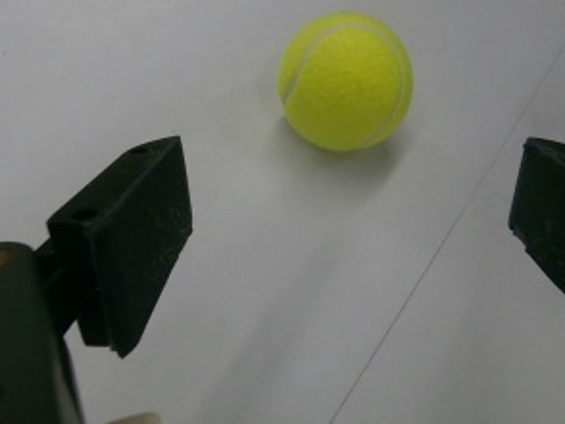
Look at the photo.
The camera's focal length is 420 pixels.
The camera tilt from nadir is 31°.
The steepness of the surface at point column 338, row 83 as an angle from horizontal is 47°.
